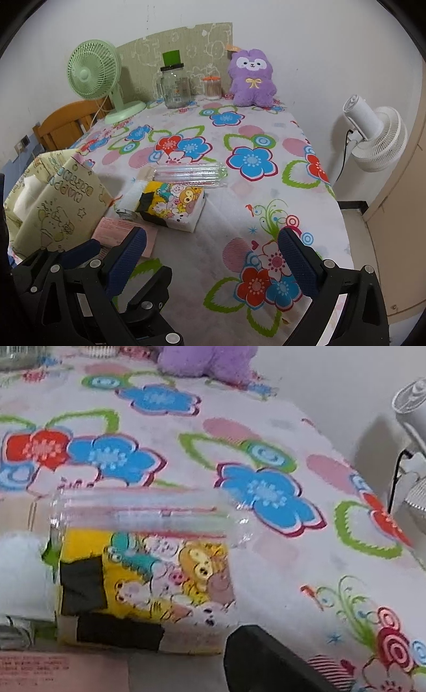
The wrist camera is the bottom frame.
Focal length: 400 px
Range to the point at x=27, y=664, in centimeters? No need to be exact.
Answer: 13 cm.
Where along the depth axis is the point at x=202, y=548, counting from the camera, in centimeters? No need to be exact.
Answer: 18 cm.
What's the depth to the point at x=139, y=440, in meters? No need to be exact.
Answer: 0.31 m.
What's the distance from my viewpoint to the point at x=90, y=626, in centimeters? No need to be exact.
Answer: 14 cm.
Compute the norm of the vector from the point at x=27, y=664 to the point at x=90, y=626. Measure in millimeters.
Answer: 28 mm.
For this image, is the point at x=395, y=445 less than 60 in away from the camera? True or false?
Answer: True.
